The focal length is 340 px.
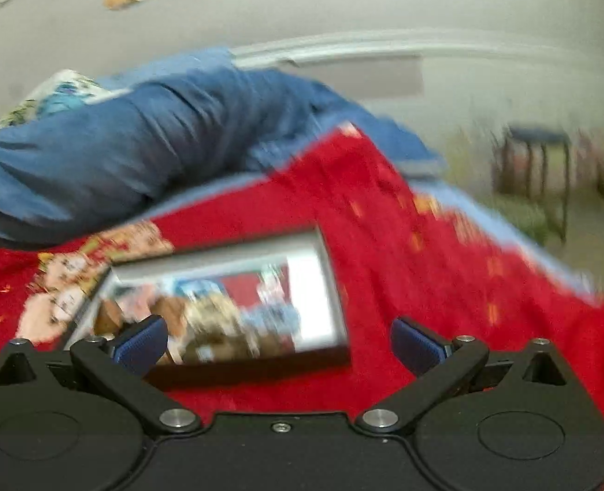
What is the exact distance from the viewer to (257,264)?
0.459 meters

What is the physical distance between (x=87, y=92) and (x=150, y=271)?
0.767 metres

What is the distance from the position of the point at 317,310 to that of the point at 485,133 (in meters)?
1.402

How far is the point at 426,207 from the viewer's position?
51.7 cm

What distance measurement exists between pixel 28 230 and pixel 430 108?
4.689ft

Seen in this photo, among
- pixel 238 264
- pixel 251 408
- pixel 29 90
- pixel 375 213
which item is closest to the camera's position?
pixel 251 408

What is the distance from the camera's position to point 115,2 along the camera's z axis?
91.6 cm

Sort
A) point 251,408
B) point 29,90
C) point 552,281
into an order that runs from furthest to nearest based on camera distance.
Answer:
point 29,90 > point 552,281 > point 251,408

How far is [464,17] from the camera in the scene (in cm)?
111.1

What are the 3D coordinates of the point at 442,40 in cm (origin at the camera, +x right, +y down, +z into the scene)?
(59.2, -82.9, 115.5)

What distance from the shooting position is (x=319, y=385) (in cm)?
28.3

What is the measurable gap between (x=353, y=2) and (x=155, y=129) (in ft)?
3.039

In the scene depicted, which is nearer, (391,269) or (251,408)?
(251,408)

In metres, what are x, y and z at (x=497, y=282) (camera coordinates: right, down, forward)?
(0.219, 0.042, 0.342)

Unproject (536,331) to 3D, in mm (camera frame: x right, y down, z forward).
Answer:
(221, 81, 263)

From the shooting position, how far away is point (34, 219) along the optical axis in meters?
0.579

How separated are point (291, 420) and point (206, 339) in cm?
29.7

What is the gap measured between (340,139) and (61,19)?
121.9 cm

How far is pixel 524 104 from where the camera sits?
1312 millimetres

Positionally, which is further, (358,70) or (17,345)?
(358,70)

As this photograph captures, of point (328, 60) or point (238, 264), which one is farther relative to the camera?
point (328, 60)

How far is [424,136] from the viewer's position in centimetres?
133.0

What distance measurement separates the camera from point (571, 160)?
1.440m
